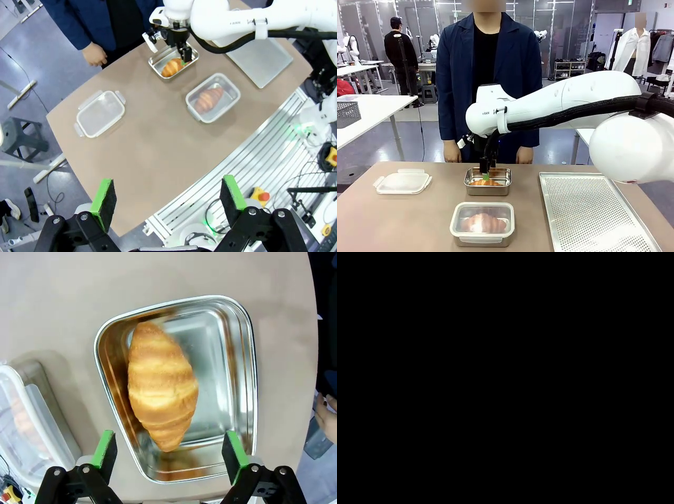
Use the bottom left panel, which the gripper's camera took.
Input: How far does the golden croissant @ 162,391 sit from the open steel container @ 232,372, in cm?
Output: 8.4
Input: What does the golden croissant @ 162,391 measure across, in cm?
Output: 6.7
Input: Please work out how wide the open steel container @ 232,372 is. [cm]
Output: 13.0
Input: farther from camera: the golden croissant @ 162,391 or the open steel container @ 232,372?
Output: open steel container
